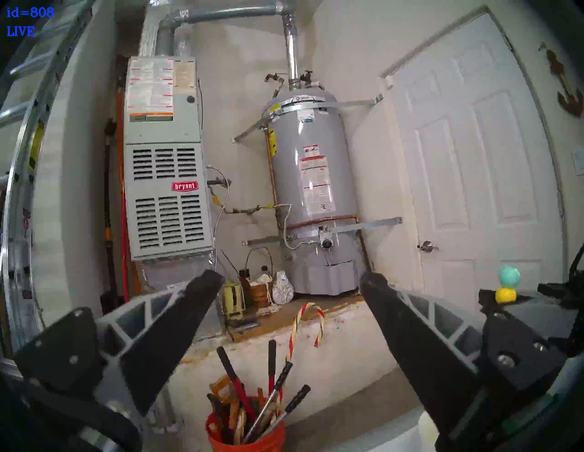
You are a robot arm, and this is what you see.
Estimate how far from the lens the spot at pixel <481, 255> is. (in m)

1.02 m

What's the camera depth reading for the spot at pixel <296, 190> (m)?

1.48 m

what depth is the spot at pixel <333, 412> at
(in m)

1.14 m

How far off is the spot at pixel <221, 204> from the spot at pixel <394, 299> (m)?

1.67 m

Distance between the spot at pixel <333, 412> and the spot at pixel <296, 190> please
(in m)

1.38 m

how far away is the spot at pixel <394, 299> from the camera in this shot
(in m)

0.09 m

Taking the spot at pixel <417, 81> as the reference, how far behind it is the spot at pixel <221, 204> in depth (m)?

0.45 m

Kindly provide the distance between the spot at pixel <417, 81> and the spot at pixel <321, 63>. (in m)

1.12 m

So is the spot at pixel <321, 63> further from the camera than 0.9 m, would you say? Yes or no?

yes

